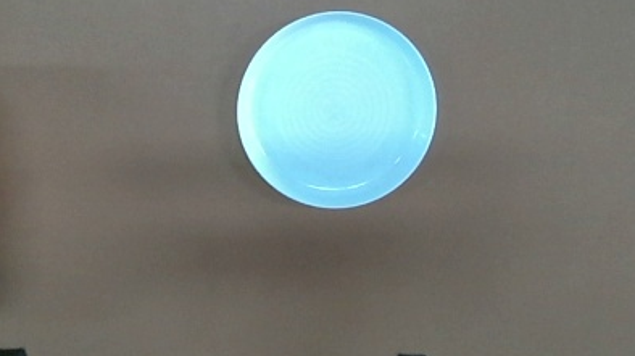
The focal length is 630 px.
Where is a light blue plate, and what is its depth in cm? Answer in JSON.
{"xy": [339, 99], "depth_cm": 58.9}
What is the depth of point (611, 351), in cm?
63.6
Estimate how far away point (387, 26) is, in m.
0.567
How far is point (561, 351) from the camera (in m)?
0.637
